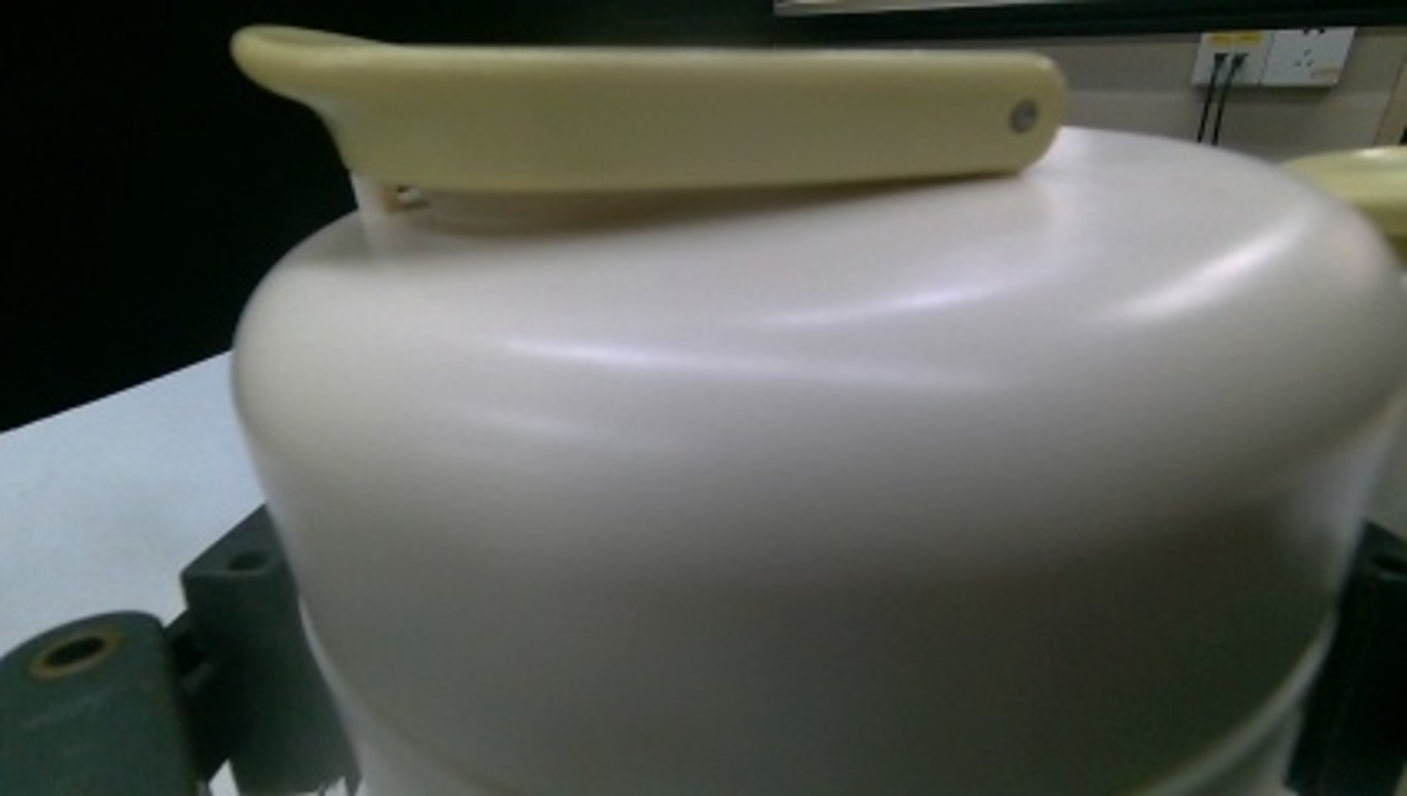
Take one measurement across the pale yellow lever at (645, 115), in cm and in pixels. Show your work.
Real size ≈ 1.1 cm
Edges: (643, 191), (647, 48)
Size in pixels = √((647 − 643)² + (191 − 48)²) = 143 px
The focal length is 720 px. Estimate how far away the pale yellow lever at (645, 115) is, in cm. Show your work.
Depth = focal length × real size ÷ size in pixels = 720 × 1.1 ÷ 143 = 5.5 cm
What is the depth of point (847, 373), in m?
0.048
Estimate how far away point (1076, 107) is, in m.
1.121
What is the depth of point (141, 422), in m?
0.322
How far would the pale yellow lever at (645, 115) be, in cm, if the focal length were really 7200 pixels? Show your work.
Depth = focal length × real size ÷ size in pixels = 7200 × 1.1 ÷ 143 = 55.4 cm
